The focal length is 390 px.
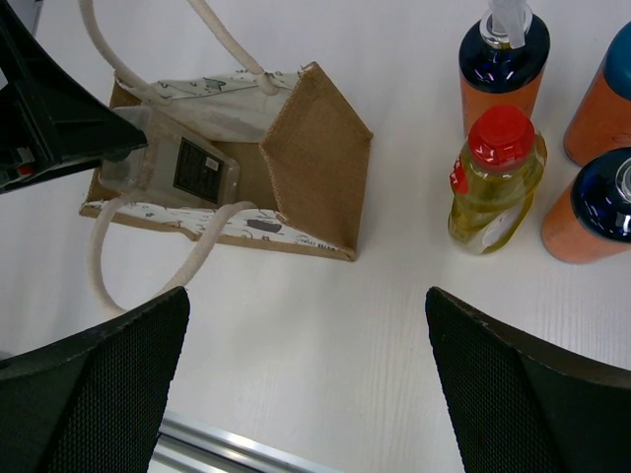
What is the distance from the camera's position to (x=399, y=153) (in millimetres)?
405

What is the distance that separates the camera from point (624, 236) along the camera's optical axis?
20.8cm

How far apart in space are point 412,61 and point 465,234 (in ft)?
0.798

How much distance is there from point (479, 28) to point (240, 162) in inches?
11.97

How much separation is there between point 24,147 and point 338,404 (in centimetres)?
33.9

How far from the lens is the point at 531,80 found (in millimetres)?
248

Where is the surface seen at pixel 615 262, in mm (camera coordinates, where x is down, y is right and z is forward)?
(19, 250, 318)

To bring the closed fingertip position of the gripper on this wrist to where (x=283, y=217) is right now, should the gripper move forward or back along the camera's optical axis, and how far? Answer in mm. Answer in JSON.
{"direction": "forward", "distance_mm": 126}

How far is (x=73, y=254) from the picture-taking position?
22.69 inches

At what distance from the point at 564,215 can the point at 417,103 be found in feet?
0.679

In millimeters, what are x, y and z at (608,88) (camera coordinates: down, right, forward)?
(-93, 181, 235)

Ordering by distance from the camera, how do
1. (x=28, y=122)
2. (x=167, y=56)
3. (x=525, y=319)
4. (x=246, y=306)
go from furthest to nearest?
(x=167, y=56)
(x=246, y=306)
(x=525, y=319)
(x=28, y=122)

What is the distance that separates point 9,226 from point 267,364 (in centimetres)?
54.4

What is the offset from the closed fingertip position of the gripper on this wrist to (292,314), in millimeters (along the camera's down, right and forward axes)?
(62, -22, 276)

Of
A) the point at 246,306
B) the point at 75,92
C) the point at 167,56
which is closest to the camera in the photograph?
the point at 75,92

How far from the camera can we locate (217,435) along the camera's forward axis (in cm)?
43.9

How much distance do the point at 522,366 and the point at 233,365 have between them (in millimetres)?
406

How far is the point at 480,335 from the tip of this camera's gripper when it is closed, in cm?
6.8

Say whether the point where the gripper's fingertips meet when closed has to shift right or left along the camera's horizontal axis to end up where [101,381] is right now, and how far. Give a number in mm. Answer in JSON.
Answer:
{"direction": "left", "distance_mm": 45}

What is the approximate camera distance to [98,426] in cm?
8.6

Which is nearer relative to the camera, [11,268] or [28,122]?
[28,122]

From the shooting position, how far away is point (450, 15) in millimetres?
406

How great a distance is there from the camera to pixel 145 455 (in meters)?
0.111

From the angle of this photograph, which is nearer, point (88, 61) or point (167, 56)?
point (167, 56)

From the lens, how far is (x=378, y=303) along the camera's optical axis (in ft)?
1.281

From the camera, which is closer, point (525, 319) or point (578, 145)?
point (578, 145)

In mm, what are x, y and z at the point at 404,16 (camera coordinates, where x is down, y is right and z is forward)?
(-249, 99, 426)
